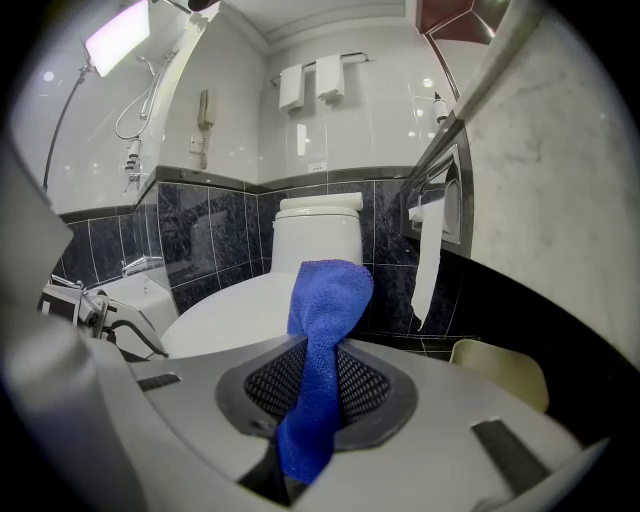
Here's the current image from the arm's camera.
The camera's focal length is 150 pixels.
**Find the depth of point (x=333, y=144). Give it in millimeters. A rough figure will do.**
652

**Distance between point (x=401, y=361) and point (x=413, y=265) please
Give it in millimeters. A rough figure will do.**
720

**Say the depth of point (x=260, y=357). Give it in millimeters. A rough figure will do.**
68

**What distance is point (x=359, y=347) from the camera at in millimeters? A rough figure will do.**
88

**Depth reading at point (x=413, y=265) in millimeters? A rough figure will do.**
662

